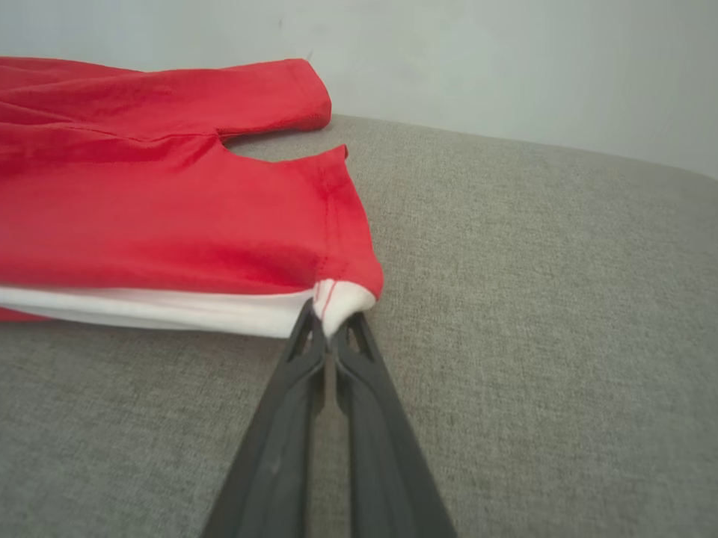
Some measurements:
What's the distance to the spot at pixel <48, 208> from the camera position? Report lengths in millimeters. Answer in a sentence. It's roughly 180mm from the lens.
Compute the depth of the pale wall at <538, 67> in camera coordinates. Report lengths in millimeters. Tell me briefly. Roughly 399mm.
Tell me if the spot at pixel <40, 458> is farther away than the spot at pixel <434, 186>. No.
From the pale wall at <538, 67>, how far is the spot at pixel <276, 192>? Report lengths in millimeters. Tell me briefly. Estimated: 347mm.
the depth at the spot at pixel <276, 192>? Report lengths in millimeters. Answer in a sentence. I'd say 199mm.
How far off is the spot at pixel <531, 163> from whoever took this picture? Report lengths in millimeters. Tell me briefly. Depth: 257mm.
